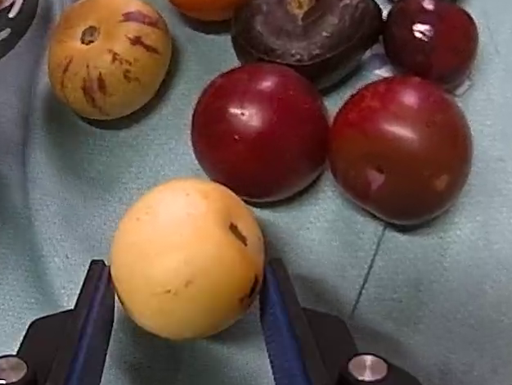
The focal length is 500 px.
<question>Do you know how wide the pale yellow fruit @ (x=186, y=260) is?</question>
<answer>The pale yellow fruit @ (x=186, y=260): about 35 millimetres.</answer>
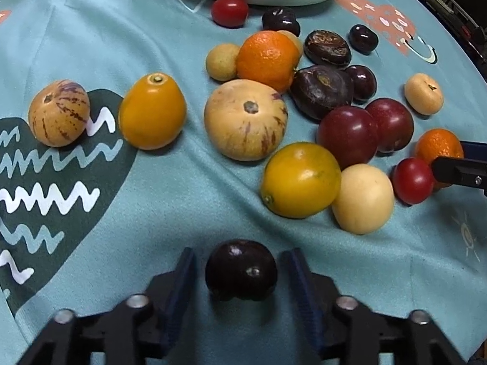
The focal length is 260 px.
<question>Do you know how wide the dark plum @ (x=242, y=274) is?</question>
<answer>The dark plum @ (x=242, y=274): about 32 millimetres.</answer>
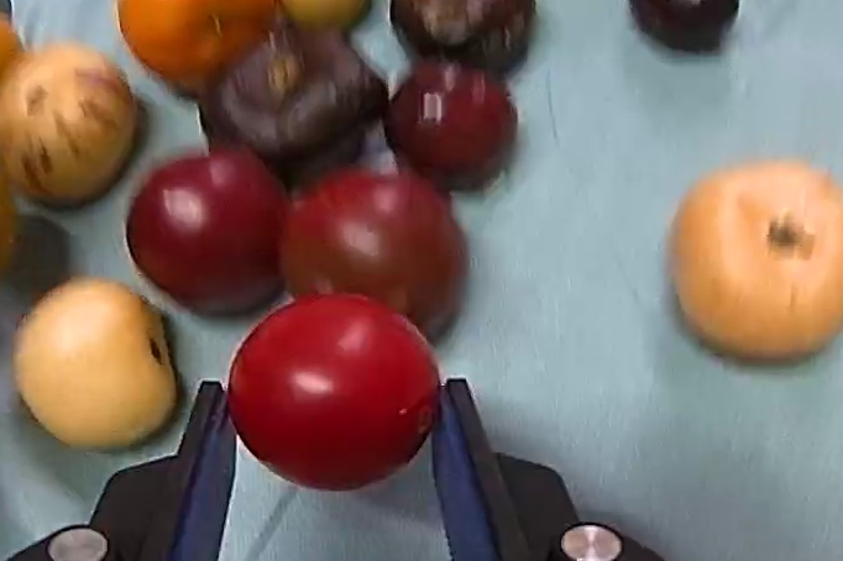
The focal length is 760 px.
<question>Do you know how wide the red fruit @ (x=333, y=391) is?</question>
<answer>The red fruit @ (x=333, y=391): about 31 millimetres.</answer>
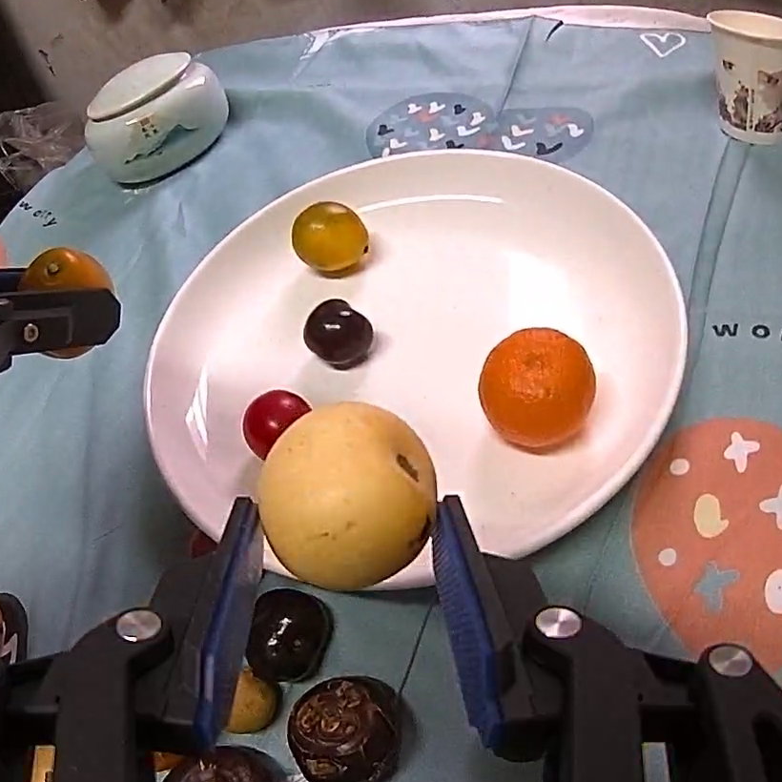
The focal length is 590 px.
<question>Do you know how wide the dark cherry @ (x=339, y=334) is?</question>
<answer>The dark cherry @ (x=339, y=334): about 35 millimetres.</answer>
